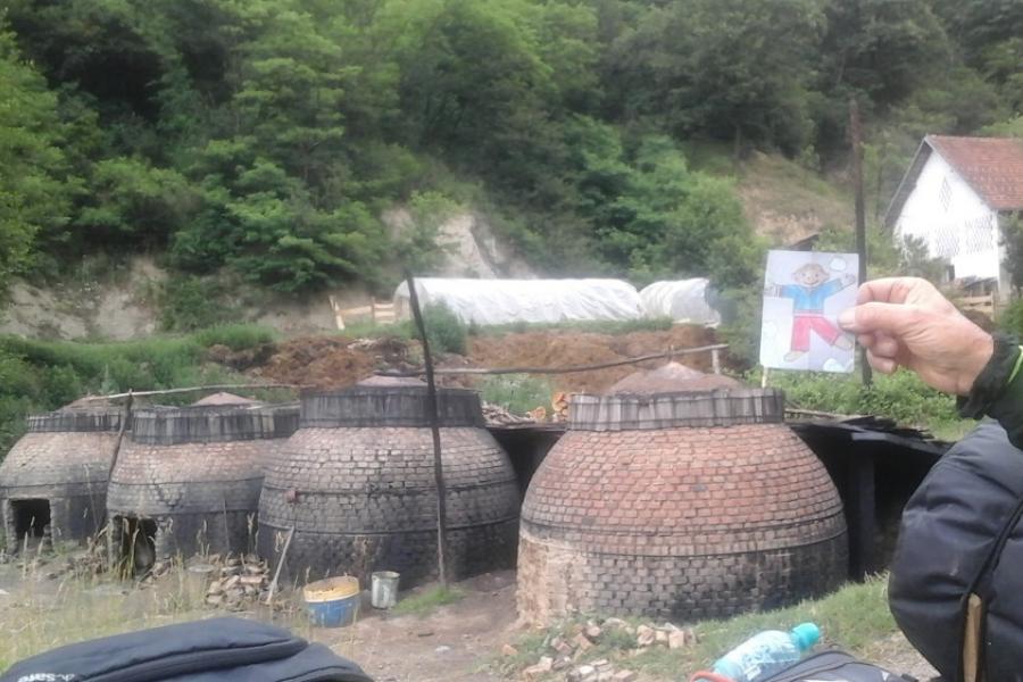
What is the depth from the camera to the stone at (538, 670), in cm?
778.5
